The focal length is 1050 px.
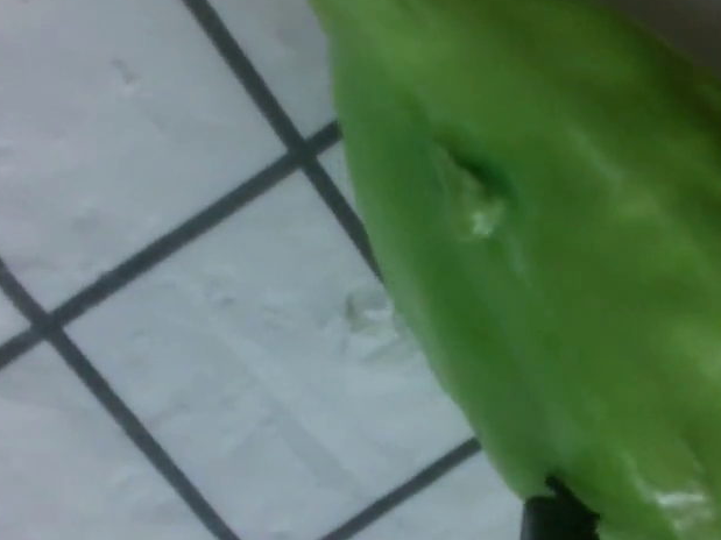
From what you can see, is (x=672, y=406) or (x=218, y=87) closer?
(x=672, y=406)

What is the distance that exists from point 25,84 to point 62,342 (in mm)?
32

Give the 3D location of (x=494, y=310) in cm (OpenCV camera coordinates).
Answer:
(1.3, 0.4, 10.4)

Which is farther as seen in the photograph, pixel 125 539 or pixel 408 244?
pixel 125 539

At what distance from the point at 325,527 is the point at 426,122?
71 mm

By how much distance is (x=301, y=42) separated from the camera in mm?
129

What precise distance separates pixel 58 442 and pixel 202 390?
0.019m

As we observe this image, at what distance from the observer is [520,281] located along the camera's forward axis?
0.100 m

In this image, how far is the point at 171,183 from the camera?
13.1 cm

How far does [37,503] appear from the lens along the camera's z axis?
13.9cm

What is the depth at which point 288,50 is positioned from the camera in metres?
0.129

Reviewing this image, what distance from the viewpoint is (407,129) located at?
100 millimetres

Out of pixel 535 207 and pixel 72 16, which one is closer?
pixel 535 207

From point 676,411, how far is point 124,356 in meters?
0.071

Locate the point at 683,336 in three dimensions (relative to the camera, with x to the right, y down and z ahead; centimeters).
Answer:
(3.0, 0.6, 9.7)

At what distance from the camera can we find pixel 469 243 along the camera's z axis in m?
0.101

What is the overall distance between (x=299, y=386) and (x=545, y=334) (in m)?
0.049

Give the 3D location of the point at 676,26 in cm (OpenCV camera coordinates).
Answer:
(4.0, -3.1, 13.5)

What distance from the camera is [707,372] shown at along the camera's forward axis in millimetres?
98

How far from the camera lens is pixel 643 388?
9.9 centimetres
